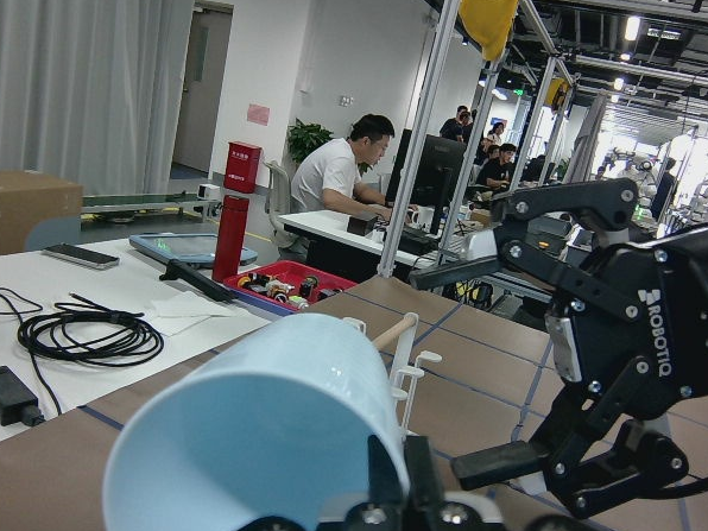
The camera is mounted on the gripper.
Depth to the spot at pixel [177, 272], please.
131.8cm.
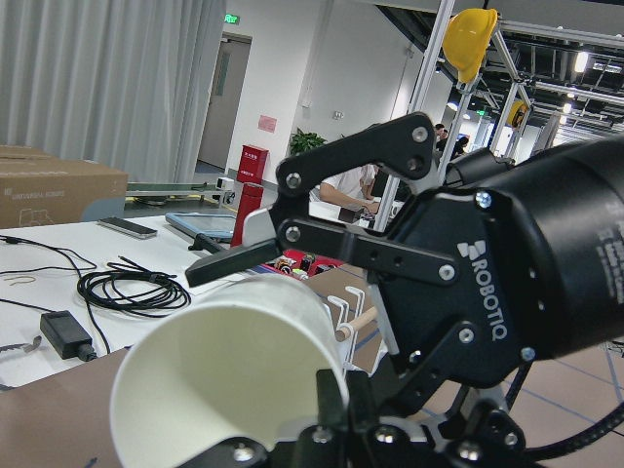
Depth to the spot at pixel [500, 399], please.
18.7cm.
